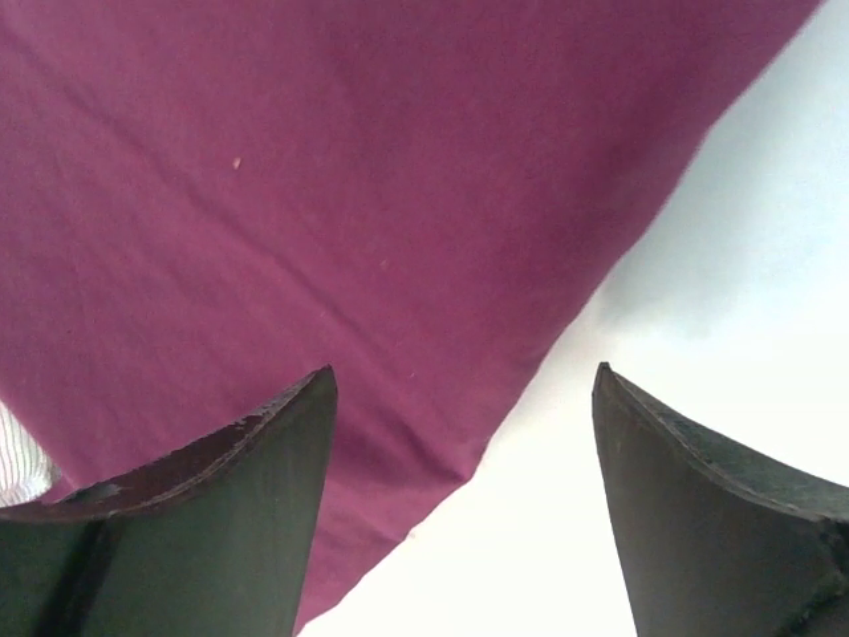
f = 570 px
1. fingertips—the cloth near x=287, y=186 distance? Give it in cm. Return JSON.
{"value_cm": 10.7}
